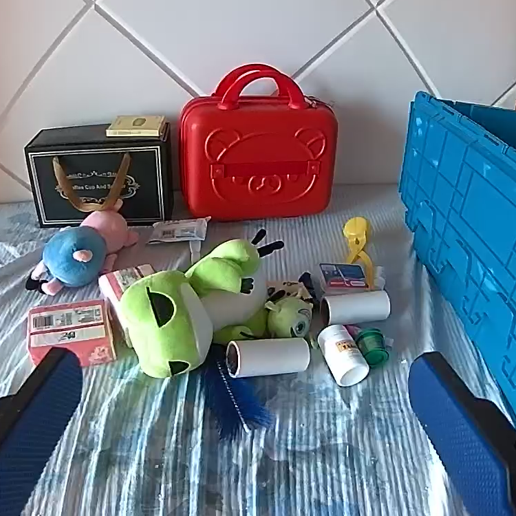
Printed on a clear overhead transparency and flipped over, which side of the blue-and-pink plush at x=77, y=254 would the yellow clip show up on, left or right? left
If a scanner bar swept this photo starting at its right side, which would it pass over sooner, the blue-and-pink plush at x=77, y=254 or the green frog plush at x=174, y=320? the green frog plush
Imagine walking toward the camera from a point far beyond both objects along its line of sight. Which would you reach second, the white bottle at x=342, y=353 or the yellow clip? the white bottle
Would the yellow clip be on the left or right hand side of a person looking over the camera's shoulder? right
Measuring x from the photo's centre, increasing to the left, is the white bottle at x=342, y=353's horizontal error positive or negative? negative
